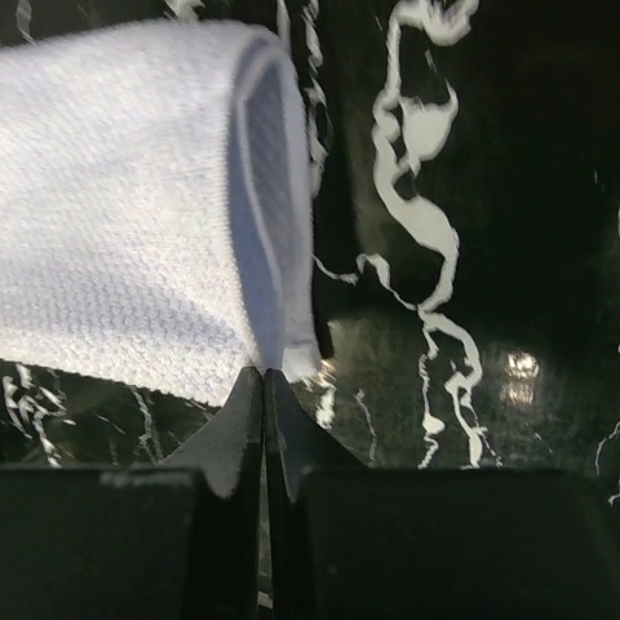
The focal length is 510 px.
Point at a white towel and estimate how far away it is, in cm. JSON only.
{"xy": [85, 203], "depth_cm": 18.0}
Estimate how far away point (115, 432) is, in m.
0.26
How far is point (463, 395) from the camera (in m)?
0.17
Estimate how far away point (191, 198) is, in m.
0.15
